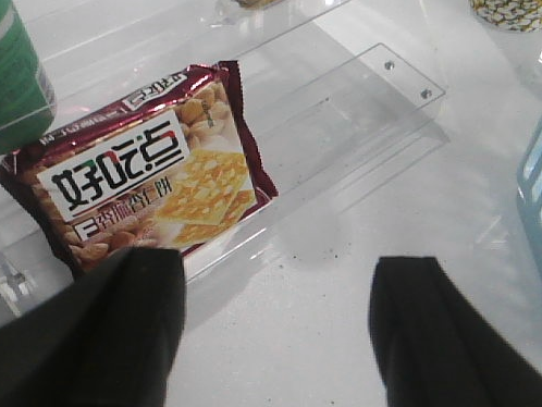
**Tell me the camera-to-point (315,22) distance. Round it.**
Approx. 53 centimeters

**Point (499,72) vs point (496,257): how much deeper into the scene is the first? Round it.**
Approx. 10 centimeters

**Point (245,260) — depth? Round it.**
Approx. 39 centimeters

